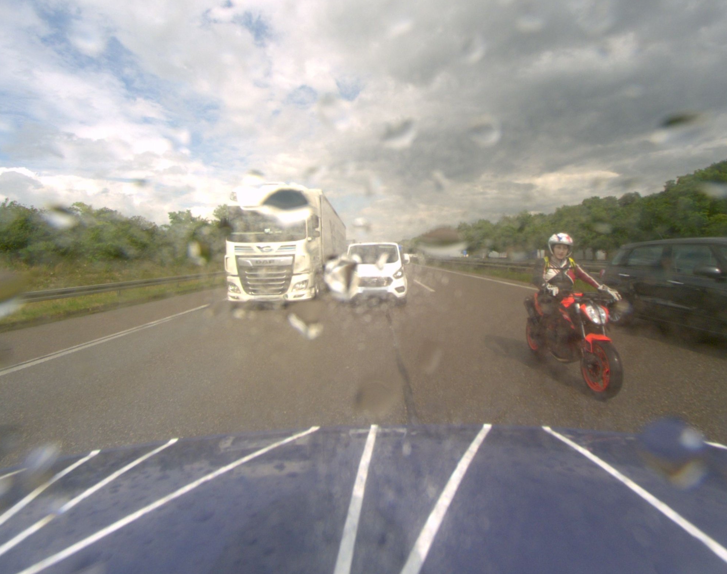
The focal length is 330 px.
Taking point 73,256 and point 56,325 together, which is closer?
point 56,325

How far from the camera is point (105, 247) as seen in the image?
2124 cm

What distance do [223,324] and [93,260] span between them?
743 inches

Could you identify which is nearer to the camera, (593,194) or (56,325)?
(56,325)

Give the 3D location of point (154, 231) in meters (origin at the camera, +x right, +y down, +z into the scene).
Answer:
(-18.08, -4.87, 29.37)

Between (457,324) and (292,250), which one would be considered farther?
(292,250)

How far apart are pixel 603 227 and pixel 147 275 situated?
6402cm

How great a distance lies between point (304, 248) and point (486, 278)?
13287 mm

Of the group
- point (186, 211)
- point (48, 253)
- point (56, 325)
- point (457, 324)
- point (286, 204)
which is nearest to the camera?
point (457, 324)

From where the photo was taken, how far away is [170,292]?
651 inches

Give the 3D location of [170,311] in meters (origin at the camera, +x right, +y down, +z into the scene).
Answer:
(-6.33, 0.78, 11.36)

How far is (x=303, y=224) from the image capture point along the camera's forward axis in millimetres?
11575

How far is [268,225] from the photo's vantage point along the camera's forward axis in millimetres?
11528

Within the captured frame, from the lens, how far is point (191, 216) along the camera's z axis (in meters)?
35.6

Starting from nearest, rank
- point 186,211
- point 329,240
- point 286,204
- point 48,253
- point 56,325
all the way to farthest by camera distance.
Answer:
point 286,204 < point 56,325 < point 329,240 < point 48,253 < point 186,211

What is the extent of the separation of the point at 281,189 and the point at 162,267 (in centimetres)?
2214

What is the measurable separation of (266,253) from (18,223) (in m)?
17.0

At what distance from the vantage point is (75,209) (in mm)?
23889

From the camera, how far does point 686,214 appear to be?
37.2 m

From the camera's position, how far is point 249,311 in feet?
35.0

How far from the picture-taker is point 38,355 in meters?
6.60

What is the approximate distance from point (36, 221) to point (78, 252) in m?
2.85

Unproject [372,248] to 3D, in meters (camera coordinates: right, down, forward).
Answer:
(0.30, -1.28, 10.77)
